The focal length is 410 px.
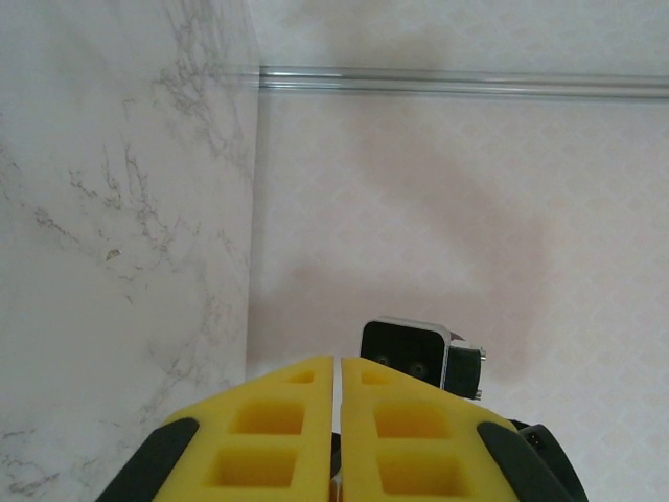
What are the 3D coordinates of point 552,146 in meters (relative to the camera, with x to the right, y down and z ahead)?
(0.400, -0.186, 0.740)

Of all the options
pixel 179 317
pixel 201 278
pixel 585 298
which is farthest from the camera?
pixel 585 298

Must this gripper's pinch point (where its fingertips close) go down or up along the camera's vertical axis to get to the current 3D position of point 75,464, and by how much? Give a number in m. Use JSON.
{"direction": "down", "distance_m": 0.072}

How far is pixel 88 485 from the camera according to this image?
20.2 cm

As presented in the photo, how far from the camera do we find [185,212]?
13.28 inches

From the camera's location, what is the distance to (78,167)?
19.0 cm

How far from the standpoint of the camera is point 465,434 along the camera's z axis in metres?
0.060

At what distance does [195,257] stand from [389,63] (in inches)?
20.40

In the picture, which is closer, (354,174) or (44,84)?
(44,84)

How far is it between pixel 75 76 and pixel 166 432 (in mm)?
189

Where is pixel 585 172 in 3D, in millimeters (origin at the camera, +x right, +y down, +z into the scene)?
(458, -140, 736)

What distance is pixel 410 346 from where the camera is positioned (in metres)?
0.206

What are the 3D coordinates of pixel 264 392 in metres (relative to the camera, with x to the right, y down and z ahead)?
(-0.012, 0.025, 0.072)

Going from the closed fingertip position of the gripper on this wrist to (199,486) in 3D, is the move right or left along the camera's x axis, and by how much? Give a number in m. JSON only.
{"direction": "left", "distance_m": 0.017}

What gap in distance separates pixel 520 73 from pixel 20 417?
816 millimetres

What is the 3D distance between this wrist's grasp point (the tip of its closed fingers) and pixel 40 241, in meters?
0.142

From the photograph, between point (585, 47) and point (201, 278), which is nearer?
point (201, 278)

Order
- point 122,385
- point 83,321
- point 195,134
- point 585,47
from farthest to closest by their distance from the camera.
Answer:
1. point 585,47
2. point 195,134
3. point 122,385
4. point 83,321

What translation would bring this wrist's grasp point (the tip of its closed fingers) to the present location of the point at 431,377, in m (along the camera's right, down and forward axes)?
(0.047, 0.033, 0.105)

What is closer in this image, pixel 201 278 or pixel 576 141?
pixel 201 278

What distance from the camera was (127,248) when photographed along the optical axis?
0.238m

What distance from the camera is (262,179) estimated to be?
2.363 ft

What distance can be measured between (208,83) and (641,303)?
0.771m

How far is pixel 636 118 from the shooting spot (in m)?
0.749

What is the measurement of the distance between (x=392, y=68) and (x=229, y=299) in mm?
495

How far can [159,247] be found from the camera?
0.940 ft

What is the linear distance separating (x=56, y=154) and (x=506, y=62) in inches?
28.26
